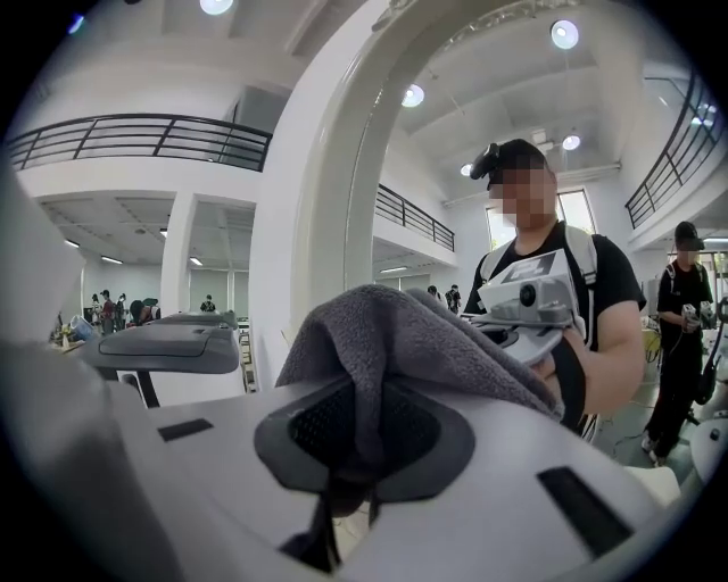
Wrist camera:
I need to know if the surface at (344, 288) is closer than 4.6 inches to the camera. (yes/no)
No.
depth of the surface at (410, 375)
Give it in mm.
Approximately 89 millimetres.
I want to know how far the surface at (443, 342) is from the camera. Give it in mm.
Somewhere near 84 millimetres.
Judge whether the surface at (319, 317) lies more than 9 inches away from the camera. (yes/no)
No.
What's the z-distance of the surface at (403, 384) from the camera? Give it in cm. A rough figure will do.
Its depth is about 8 centimetres.
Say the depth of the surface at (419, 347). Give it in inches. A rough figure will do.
Estimated at 3 inches.
